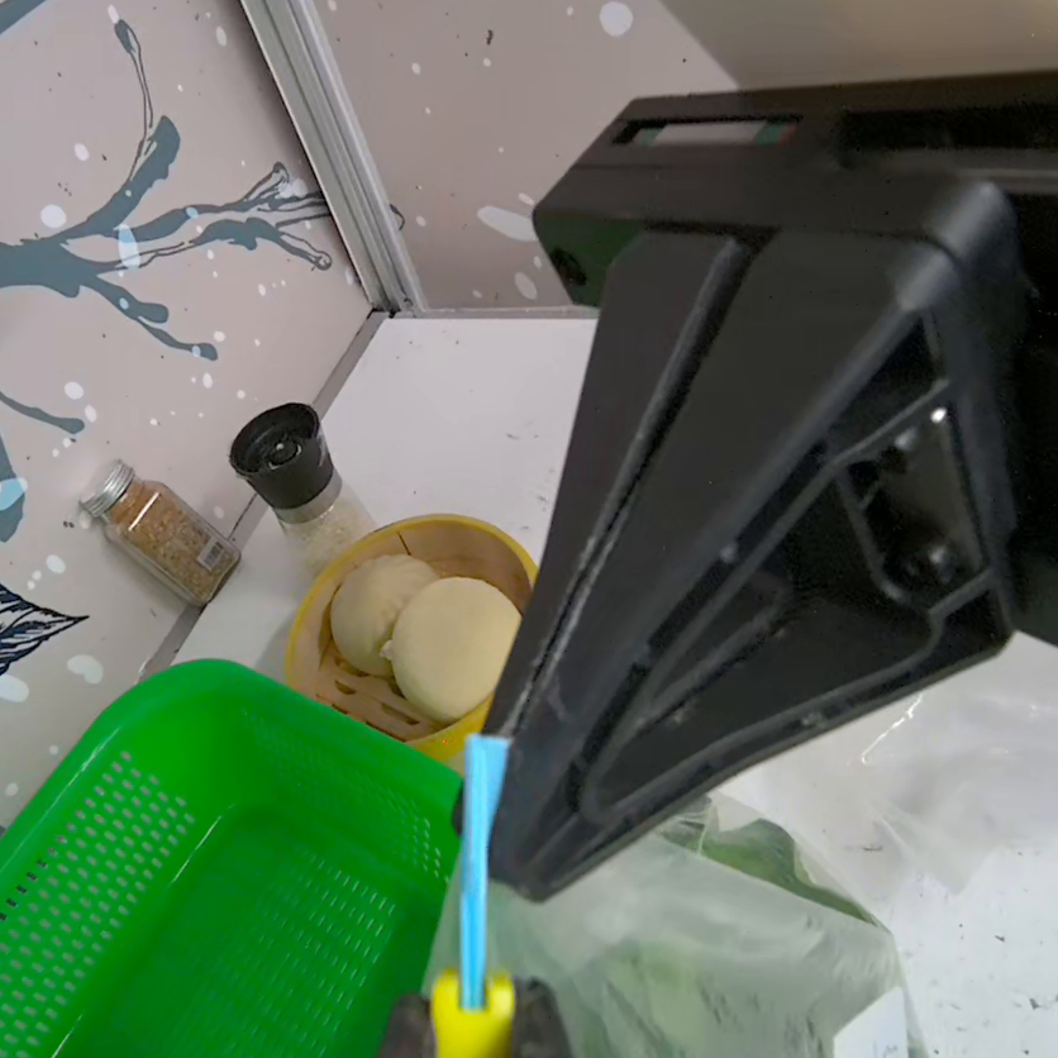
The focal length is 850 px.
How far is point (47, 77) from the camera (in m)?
0.587
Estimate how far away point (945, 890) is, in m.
0.393
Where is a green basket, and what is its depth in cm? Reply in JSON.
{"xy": [149, 989], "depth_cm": 47.8}
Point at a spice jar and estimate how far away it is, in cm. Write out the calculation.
Pixel: (158, 530)
Edges: (103, 482), (222, 582)
Apparent size = sqrt((222 - 103)^2 + (582 - 482)^2) = 155 px
True size: about 11.0 cm
Distance from the camera = focal length * true size / apparent size = 850 * 11.0 / 155 = 60.3 cm
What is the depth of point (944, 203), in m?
0.088
